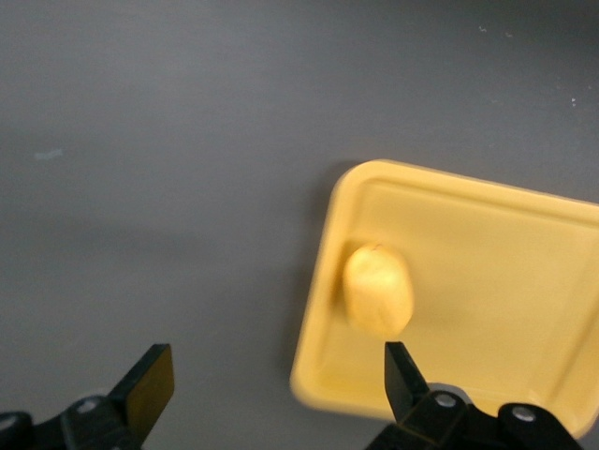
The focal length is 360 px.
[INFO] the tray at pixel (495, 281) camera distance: 37 centimetres
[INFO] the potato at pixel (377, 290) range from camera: 33 centimetres
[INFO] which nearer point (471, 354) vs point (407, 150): point (407, 150)
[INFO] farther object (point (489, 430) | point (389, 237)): point (389, 237)
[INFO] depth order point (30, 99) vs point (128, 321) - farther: point (128, 321)
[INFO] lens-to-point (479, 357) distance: 39 centimetres
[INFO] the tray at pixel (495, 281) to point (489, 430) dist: 30 centimetres
